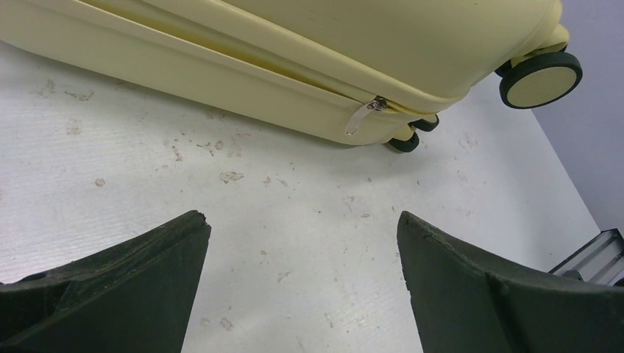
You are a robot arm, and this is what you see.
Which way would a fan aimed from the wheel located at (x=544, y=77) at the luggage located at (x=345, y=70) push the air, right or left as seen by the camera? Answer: Left
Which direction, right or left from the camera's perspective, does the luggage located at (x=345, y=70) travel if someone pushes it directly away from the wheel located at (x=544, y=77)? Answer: Left
